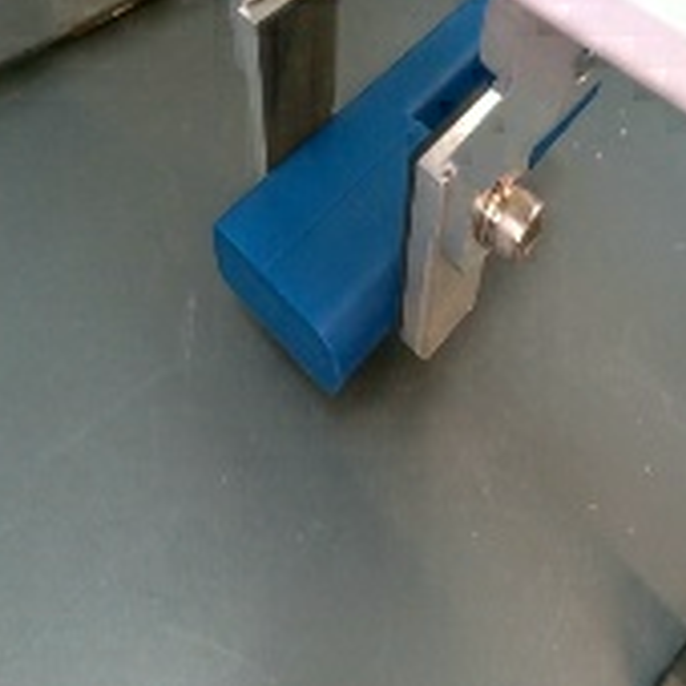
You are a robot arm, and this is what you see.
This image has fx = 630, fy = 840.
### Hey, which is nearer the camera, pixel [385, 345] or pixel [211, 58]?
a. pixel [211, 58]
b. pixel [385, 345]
b. pixel [385, 345]

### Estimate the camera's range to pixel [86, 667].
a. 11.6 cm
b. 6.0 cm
a. 11.6 cm

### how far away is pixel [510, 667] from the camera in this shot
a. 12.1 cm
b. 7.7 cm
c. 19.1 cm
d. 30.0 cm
a. 12.1 cm

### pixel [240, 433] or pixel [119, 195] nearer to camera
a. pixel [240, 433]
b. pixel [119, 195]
a. pixel [240, 433]

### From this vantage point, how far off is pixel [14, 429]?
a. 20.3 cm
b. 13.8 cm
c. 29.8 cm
b. 13.8 cm

